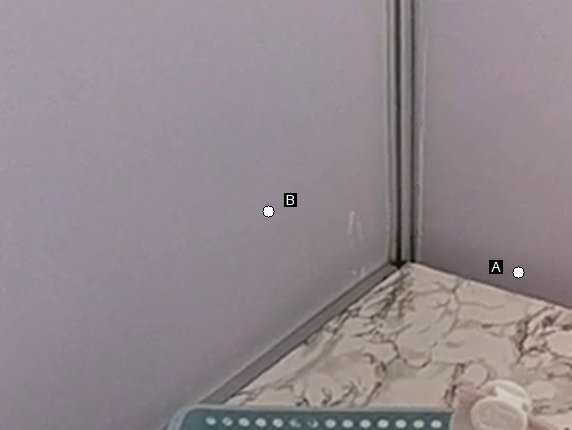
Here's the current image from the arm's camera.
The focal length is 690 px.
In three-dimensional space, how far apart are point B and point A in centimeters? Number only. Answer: 36.7
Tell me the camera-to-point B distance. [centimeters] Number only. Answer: 76.5
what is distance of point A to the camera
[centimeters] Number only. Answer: 89.4
